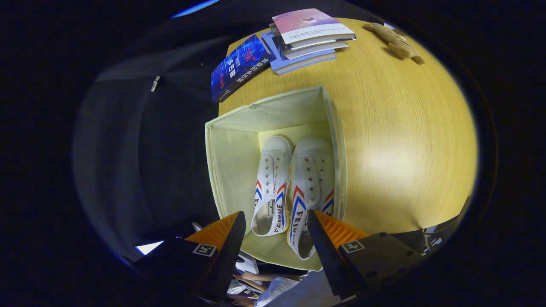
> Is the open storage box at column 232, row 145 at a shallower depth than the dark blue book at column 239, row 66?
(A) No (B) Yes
(B) Yes
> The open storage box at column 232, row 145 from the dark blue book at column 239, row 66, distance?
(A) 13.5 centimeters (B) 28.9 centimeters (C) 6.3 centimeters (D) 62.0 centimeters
(B) 28.9 centimeters
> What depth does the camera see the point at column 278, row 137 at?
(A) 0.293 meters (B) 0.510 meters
(A) 0.293 meters
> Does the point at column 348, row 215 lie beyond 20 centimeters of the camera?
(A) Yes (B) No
(A) Yes
